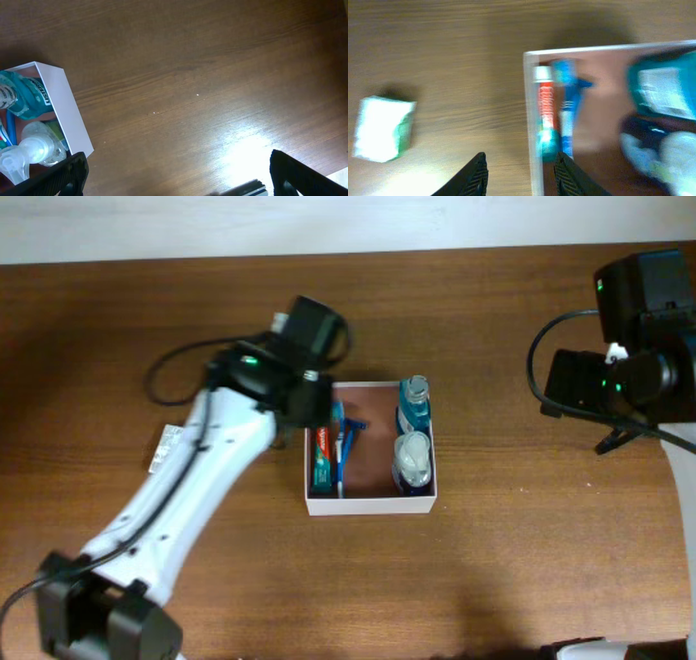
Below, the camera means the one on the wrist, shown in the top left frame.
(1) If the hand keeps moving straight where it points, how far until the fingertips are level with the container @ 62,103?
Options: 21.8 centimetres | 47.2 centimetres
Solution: 21.8 centimetres
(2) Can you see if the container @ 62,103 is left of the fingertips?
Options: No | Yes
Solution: Yes
